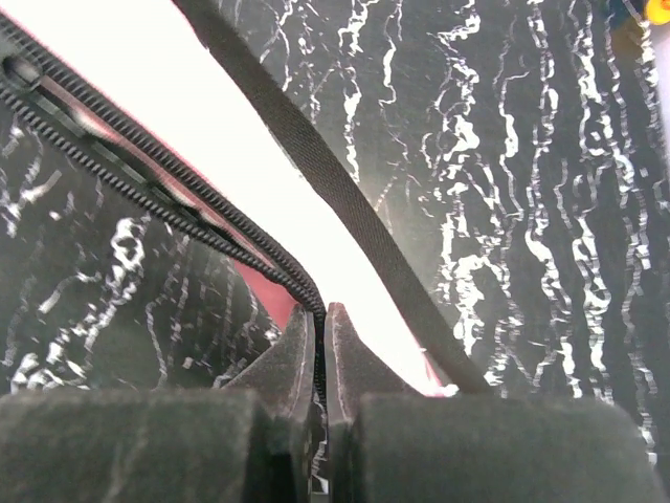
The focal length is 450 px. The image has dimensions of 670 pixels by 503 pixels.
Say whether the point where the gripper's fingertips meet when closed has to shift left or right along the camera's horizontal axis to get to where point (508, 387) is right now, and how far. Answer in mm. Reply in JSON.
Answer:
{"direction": "right", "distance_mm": 162}

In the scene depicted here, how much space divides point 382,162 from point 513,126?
164 millimetres

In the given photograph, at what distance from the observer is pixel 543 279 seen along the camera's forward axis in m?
0.45

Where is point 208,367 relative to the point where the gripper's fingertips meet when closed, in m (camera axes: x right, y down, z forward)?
(-0.097, 0.072, 0.212)

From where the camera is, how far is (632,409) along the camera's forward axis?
43.4cm

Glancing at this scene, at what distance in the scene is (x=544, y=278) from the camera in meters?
0.45

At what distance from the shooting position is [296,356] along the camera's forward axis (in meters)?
0.10

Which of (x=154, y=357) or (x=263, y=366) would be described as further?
(x=154, y=357)

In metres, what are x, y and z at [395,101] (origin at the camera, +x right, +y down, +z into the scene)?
(0.062, -0.155, 0.470)

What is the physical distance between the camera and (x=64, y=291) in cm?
35.1

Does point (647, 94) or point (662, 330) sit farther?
point (647, 94)

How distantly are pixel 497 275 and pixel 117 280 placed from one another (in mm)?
343

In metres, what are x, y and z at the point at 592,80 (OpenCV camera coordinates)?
(0.306, -0.204, 0.542)

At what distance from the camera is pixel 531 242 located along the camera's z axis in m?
0.46

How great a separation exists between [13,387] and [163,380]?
107mm

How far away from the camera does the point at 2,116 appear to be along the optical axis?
0.38 meters

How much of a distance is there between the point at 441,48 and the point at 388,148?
0.480 feet

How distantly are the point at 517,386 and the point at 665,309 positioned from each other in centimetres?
19.8

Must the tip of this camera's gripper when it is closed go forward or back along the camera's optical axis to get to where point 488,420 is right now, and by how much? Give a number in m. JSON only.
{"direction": "back", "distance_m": 0.116}

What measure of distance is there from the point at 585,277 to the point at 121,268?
0.44m

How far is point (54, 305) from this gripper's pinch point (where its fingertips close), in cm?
29.3

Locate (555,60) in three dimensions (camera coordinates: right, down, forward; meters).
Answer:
(0.261, -0.226, 0.538)

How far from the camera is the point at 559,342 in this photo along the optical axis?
43.6cm

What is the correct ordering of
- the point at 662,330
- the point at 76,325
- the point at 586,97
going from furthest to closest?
the point at 586,97 → the point at 662,330 → the point at 76,325

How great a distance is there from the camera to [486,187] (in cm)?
46.6

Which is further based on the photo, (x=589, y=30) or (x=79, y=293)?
(x=589, y=30)

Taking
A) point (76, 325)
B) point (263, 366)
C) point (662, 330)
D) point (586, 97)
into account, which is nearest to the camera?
point (263, 366)
